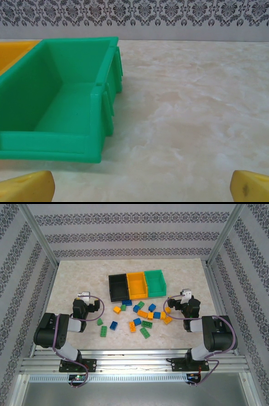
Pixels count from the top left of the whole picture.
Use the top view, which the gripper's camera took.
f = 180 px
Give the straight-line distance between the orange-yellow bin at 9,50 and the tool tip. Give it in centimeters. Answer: 31.1
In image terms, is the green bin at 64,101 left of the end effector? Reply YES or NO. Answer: YES
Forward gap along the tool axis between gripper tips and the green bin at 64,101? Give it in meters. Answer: 0.195
